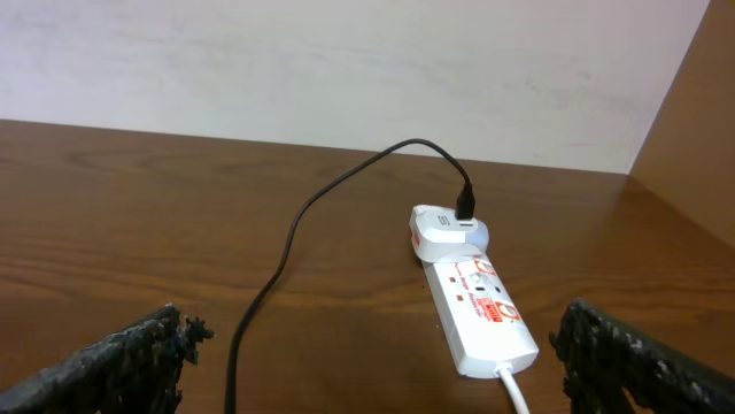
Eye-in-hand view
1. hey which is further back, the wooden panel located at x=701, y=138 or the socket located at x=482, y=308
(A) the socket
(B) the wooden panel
B
